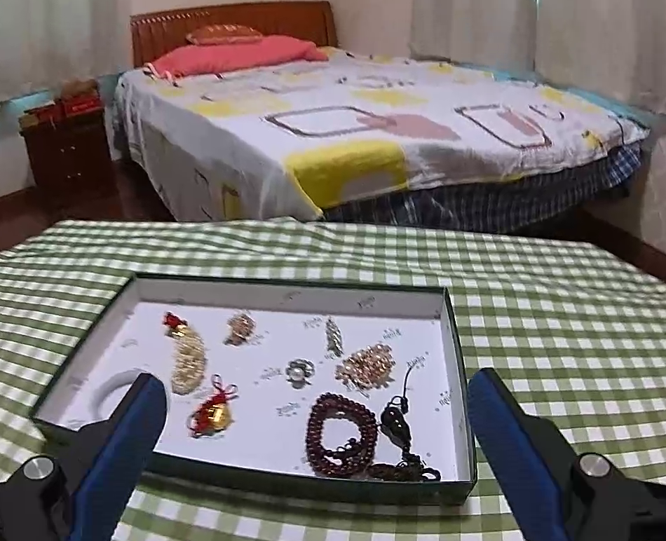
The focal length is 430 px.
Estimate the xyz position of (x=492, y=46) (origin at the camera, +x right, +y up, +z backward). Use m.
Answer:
(0.711, 0.976, -1.610)

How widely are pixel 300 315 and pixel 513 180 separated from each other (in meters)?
0.684

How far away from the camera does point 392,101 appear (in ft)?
3.410

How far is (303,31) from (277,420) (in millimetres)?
2812

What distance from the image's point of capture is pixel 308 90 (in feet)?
3.886

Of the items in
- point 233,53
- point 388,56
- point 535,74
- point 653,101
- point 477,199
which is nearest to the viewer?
point 477,199

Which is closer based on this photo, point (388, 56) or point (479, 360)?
point (479, 360)

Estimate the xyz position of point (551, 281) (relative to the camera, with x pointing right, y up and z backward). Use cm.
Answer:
(27.2, -1.4, -48.6)

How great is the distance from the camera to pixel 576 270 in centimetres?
51.7

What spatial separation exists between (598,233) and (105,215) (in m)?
2.180

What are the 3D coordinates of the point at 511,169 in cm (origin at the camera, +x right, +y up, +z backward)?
(39.5, 22.0, -87.2)

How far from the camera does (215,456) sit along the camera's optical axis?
280 mm

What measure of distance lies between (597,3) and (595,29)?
4.12 inches

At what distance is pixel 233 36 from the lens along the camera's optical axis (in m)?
2.011

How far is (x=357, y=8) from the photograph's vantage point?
93.79 inches

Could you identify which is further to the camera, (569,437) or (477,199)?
(477,199)

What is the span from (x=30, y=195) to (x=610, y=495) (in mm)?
2722

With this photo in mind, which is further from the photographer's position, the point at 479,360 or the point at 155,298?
the point at 155,298

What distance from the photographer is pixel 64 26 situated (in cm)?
169.7

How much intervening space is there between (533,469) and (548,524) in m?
0.013

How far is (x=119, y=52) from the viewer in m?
1.921

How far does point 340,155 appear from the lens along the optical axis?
0.654 metres

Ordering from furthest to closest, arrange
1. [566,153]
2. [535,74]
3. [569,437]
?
1. [535,74]
2. [566,153]
3. [569,437]
